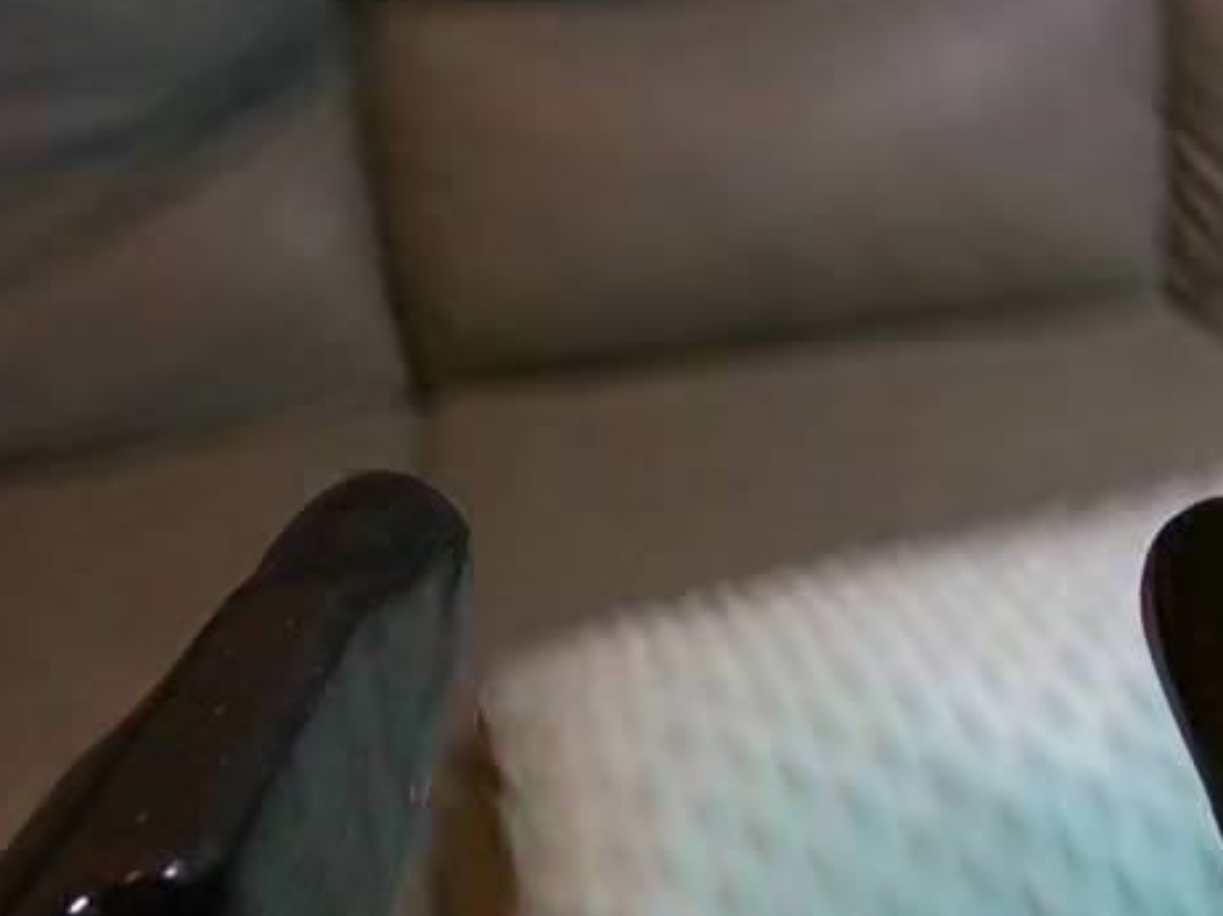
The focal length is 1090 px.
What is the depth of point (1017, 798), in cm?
33.1
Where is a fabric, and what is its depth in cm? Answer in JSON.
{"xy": [808, 149], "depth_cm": 80.1}
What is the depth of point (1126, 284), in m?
0.85
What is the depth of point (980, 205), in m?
0.81
